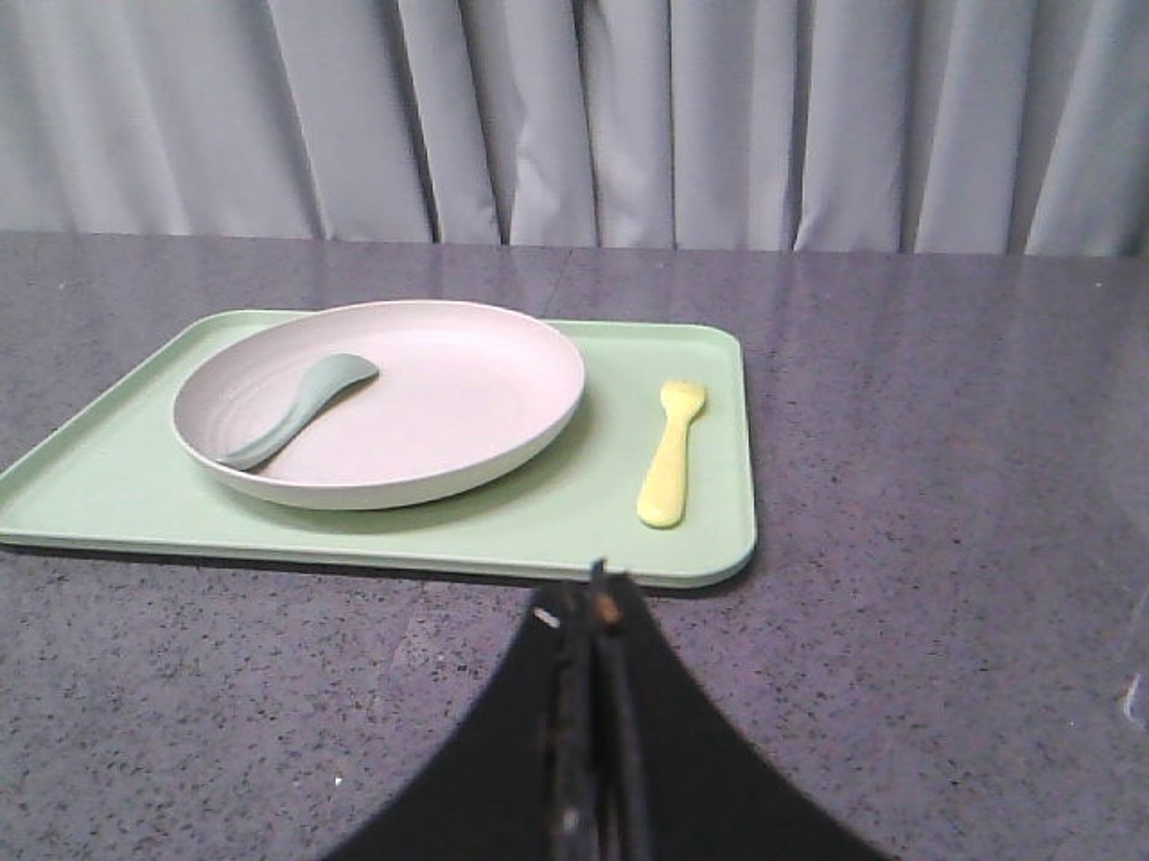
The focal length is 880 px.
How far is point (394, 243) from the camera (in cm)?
82.1
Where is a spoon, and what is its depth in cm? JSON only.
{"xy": [336, 372], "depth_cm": 53.5}
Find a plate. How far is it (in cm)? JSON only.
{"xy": [476, 386], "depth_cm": 54.7}
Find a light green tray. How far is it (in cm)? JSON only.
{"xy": [110, 483], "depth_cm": 46.3}
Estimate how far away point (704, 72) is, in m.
0.711
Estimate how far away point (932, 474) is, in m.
0.456
